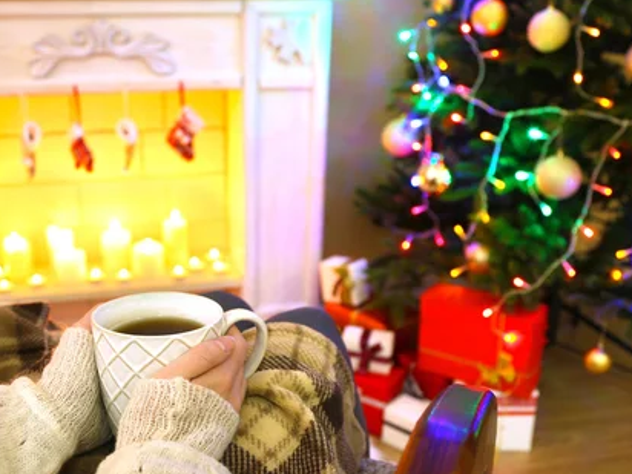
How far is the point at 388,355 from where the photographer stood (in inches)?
67.1

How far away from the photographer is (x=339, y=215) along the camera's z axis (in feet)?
7.60

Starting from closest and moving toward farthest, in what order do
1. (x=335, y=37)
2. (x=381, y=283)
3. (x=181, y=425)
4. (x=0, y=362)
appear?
(x=181, y=425) → (x=0, y=362) → (x=381, y=283) → (x=335, y=37)

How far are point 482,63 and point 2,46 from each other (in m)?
1.10

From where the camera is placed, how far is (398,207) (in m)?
1.88

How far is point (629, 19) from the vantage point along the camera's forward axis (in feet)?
4.86

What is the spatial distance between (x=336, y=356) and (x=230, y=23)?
1.17m

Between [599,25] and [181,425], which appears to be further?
[599,25]

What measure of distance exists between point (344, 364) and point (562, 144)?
996mm

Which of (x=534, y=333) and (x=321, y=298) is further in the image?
(x=321, y=298)

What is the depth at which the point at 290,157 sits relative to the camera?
6.17 feet

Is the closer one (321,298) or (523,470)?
(523,470)

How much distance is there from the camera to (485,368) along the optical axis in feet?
5.42

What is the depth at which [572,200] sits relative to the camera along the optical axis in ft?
5.36

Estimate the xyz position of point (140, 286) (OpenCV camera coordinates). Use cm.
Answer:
(-49, 14, 194)

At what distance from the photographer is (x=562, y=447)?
1.66 m

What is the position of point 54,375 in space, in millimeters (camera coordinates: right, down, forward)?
(-225, 119, 591)

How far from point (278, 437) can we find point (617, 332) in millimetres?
1867

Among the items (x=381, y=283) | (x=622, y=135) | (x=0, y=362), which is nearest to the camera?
(x=0, y=362)

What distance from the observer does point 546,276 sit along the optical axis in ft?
5.17

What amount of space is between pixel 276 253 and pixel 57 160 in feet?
2.27

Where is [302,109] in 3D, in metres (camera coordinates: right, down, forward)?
(-0.04, -0.33, 1.86)

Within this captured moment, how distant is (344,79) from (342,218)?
45 cm
